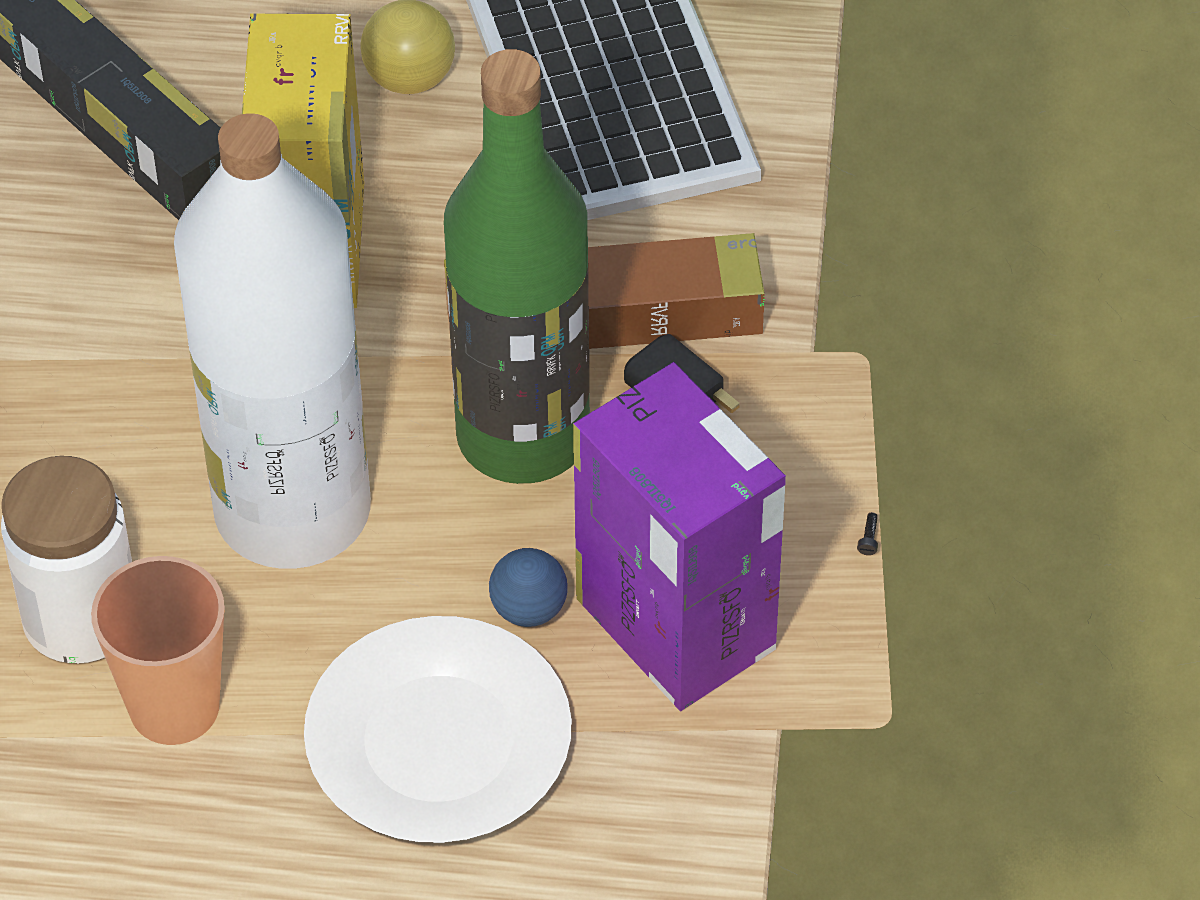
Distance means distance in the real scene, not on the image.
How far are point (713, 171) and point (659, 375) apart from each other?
0.306 metres

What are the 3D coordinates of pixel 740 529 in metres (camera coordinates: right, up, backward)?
(0.072, -0.041, -1.971)

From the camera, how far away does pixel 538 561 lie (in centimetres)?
207.7

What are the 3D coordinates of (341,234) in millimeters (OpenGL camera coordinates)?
(-131, 110, -1961)

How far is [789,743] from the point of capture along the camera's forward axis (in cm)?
301.3

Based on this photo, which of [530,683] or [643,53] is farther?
[643,53]

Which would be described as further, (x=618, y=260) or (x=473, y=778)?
(x=618, y=260)

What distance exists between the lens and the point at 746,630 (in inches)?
80.84

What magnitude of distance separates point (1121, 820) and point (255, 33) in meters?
1.128

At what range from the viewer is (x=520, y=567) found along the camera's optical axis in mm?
2074

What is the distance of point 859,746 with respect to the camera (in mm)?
3011

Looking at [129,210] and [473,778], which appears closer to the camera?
[473,778]

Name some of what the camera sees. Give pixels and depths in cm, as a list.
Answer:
- box [677, 535]: 194.4 cm
- bottle [274, 354]: 197.2 cm

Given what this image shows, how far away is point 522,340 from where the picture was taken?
2055mm

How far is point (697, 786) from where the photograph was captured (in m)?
2.042

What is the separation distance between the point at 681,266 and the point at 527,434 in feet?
0.499

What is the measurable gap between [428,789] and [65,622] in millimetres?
213

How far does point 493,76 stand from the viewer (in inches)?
76.29
